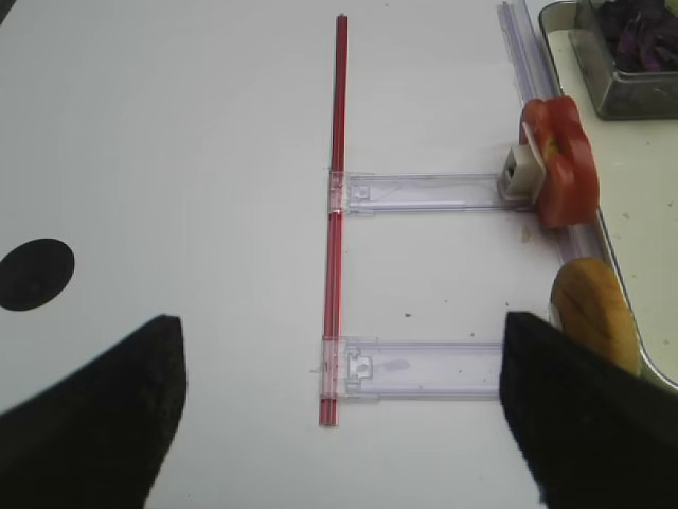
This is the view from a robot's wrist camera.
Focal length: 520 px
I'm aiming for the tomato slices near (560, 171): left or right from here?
right
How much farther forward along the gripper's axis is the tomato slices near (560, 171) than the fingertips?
about 220 mm
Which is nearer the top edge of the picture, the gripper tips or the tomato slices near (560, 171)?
the tomato slices near (560, 171)
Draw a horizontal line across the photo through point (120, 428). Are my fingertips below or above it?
above
